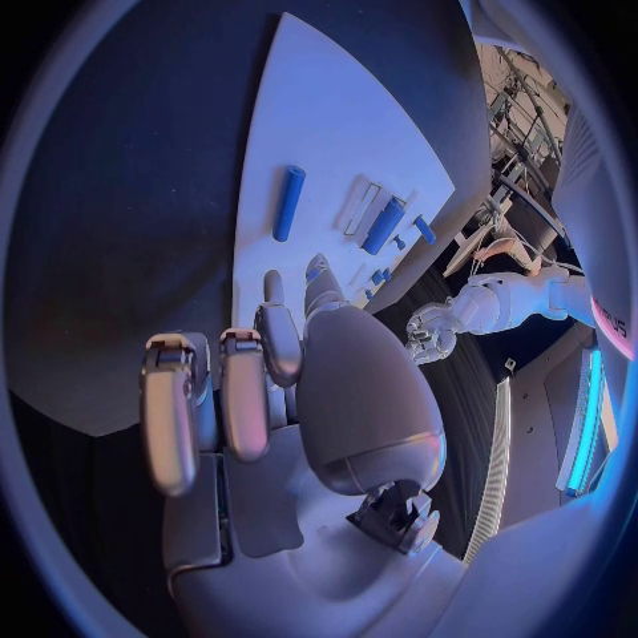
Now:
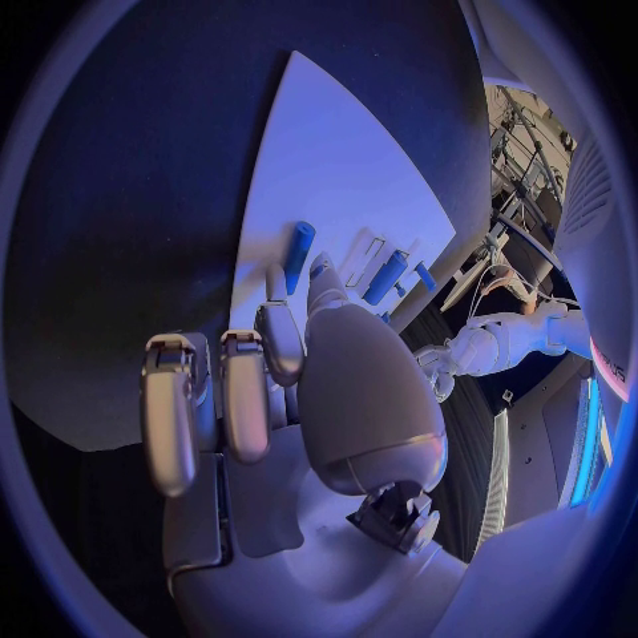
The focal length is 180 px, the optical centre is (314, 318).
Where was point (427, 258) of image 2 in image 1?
[426, 212]
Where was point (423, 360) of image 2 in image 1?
[424, 318]
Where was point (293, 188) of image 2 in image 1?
[290, 135]
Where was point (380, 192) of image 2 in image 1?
[375, 140]
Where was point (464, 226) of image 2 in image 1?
[463, 183]
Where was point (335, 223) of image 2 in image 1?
[332, 170]
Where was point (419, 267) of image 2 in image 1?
[418, 221]
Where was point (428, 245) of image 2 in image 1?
[427, 198]
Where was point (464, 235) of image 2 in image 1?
[464, 193]
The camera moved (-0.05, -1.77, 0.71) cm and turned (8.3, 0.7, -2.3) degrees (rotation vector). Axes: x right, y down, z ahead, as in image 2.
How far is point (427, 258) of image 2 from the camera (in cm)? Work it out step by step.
Match in image 1: (426, 212)
Lens distortion: too large to triangulate
Depth ~ 28.6 cm
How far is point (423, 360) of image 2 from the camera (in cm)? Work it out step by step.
Match in image 1: (424, 318)
Lens distortion: too large to triangulate
Depth ~ 38.4 cm
